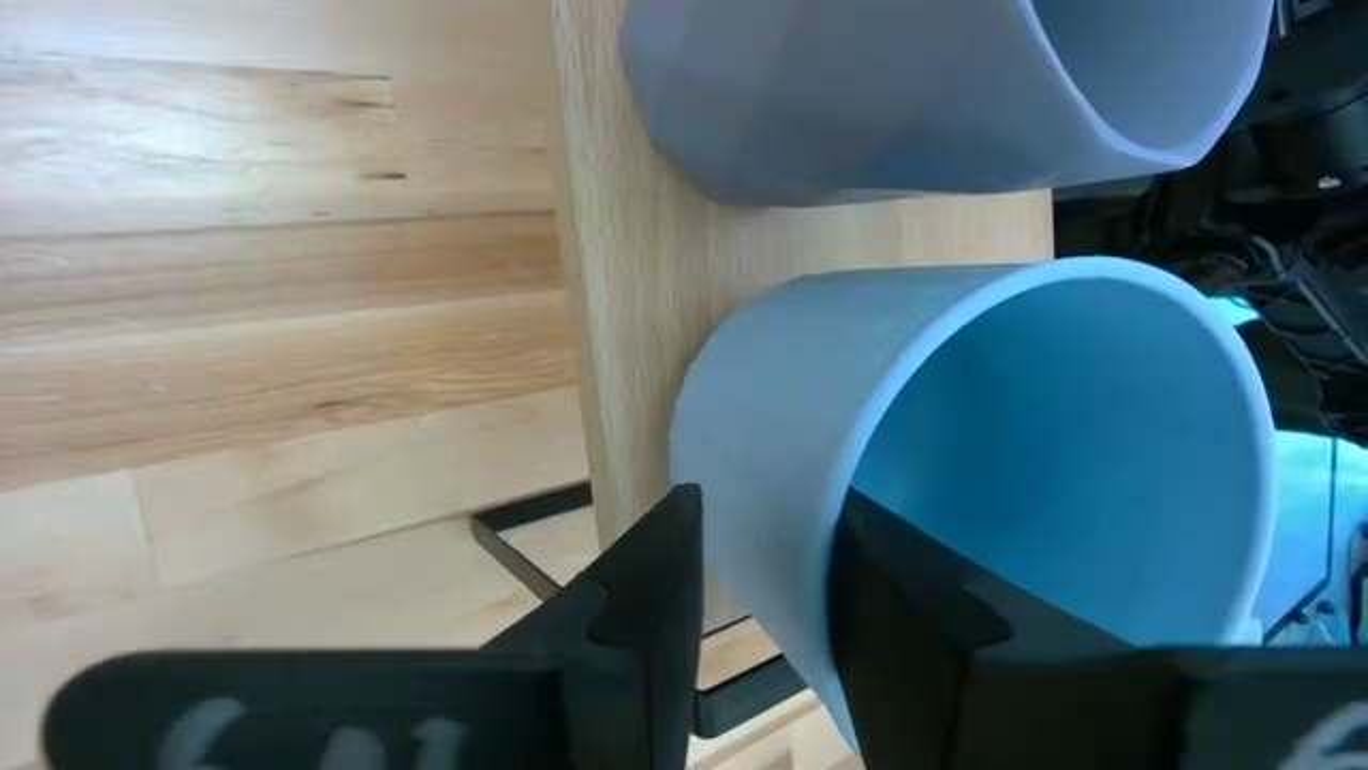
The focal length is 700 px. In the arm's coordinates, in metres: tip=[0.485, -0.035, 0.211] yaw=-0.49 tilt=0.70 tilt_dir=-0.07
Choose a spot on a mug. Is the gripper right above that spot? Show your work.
Mug: pixel (815, 99)
Spot straight below the gripper: (402, 406)
Offset right in the image ≈ 0.017 m
Offset up in the image ≈ 0.068 m
Image right, in the arm's axes = (cos(yaw), sin(yaw)) = (cos(-0.49), sin(-0.49)) = (0.882, -0.471)
Image up, in the arm's axes = (-sin(yaw), cos(yaw)) = (0.471, 0.882)
Move = offset right × image right + offset up × image up = 0.017 × (0.882, -0.471) + 0.068 × (0.471, 0.882) = (0.047, 0.052) m
Target = tip + move = (0.485, -0.035) + (0.047, 0.052) = (0.532, 0.017) m
Distance to move = √(0.047² + 0.052²) = 0.070 m
Lined up (within 0.02 m)? 0.070 ≥ 0.02, so no
